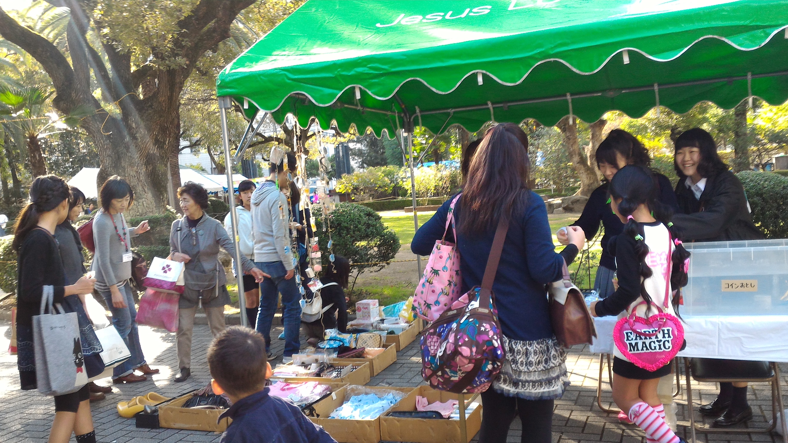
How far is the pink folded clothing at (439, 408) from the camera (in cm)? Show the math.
Endpoints: (415, 399), (458, 403)
Real size ≈ 29.5 cm
Apparent size = sqrt((458 - 415)^2 + (403 - 399)^2) = 43 px
Focal length ≈ 600 px
Distance from the camera = focal length * real size / apparent size = 600 * 29.5 / 43 = 411.6 cm
